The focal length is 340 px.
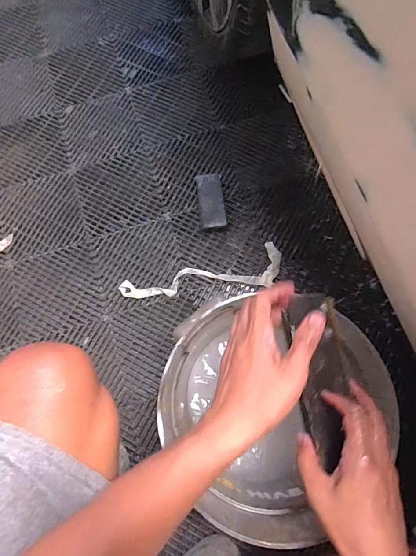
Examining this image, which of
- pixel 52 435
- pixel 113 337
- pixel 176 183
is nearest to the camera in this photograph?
pixel 52 435

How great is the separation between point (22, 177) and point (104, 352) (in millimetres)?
505

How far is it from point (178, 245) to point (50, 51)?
699mm

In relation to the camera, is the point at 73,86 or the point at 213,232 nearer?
the point at 213,232

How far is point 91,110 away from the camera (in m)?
0.93

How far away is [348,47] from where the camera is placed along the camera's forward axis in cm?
39.4

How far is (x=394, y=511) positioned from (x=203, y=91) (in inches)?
38.18

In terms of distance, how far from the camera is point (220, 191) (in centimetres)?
82.5

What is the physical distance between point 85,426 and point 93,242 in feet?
1.78

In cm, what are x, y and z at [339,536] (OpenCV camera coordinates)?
(12.5, 24.4, 32.0)

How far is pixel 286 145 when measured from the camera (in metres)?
0.88

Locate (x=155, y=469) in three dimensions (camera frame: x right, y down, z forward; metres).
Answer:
(-0.045, 0.164, 0.290)

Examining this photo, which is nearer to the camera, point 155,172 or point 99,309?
point 99,309

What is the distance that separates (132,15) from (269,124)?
55.2cm

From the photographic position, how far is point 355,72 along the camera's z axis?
0.40 metres

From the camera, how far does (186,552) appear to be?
0.66m

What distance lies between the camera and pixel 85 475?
363mm

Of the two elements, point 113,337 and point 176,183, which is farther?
point 176,183

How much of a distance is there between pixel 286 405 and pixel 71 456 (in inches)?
9.10

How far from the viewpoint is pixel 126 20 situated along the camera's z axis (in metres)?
1.00

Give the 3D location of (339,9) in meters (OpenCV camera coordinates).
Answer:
(0.148, -0.302, 0.382)

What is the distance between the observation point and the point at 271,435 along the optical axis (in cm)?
62.2

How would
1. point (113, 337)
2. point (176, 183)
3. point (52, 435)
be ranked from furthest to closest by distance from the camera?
1. point (176, 183)
2. point (113, 337)
3. point (52, 435)
